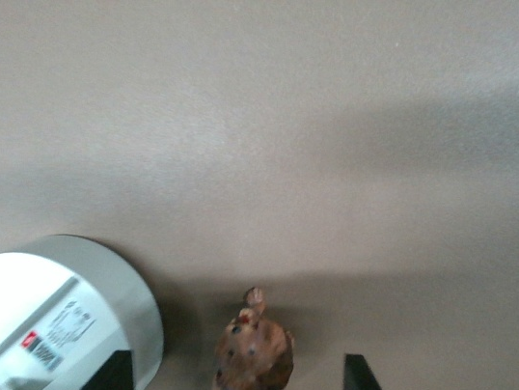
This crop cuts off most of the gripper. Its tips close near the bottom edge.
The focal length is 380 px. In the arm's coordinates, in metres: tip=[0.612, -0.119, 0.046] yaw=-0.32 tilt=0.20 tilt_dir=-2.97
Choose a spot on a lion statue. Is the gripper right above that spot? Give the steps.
Lion statue: at (253, 373)
Spot straight below the gripper: (239, 377)
Gap right in the picture ≈ 0.010 m
Gap up in the picture ≈ 0.013 m
Picture right, in the arm's axes = (cos(yaw), sin(yaw)) = (cos(-0.32), sin(-0.32)) = (0.949, -0.315)
Picture up, in the arm's axes = (-sin(yaw), cos(yaw)) = (0.315, 0.949)
Move = gap right * picture right + gap up * picture up = 0.010 * (0.949, -0.315) + 0.013 * (0.315, 0.949) = (0.014, 0.009) m
Target = tip + move = (0.612, -0.119) + (0.014, 0.009) = (0.626, -0.110) m
Length of the move = sqrt(0.014^2 + 0.009^2) = 0.017 m
Lined up (within 0.02 m)? 0.017 < 0.02, so yes
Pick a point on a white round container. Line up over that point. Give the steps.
White round container: at (96, 300)
Spot straight below the gripper: (239, 377)
Gap right in the picture ≈ -0.078 m
Gap up in the picture ≈ 0.026 m
Picture right, in the arm's axes = (cos(yaw), sin(yaw)) = (cos(-0.32), sin(-0.32)) = (0.949, -0.315)
Picture up, in the arm's axes = (-sin(yaw), cos(yaw)) = (0.315, 0.949)
Move = gap right * picture right + gap up * picture up = -0.078 * (0.949, -0.315) + 0.026 * (0.315, 0.949) = (-0.066, 0.049) m
Target = tip + move = (0.612, -0.119) + (-0.066, 0.049) = (0.546, -0.070) m
Length of the move = sqrt((-0.066)^2 + 0.049^2) = 0.082 m
Already lined up (within 0.02 m)? 0.082 >= 0.02, so no
